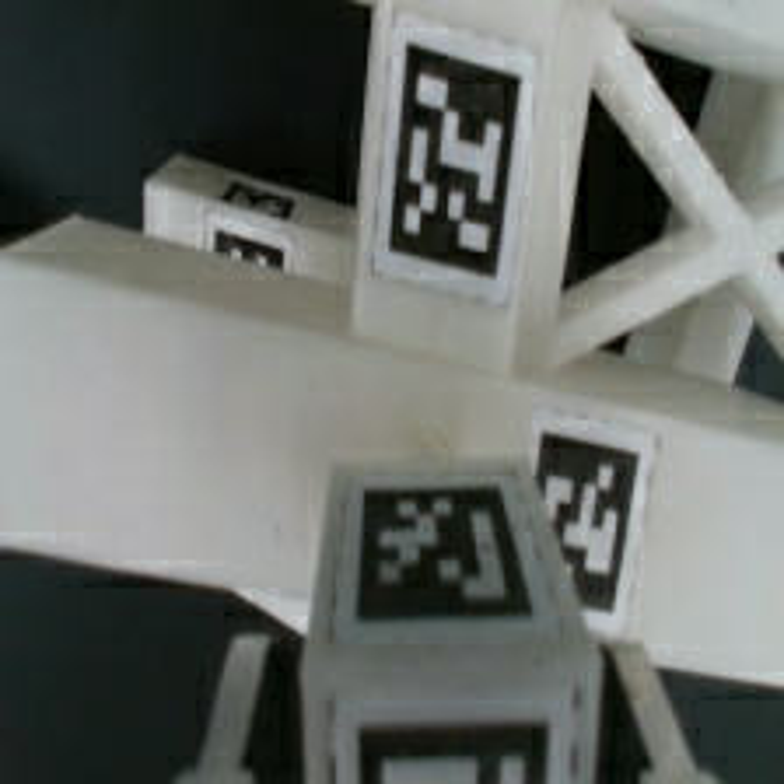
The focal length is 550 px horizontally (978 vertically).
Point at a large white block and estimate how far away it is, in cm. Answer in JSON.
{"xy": [446, 642], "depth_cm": 6.1}
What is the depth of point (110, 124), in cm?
18.2
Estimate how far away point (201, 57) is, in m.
0.180
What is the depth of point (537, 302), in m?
0.108
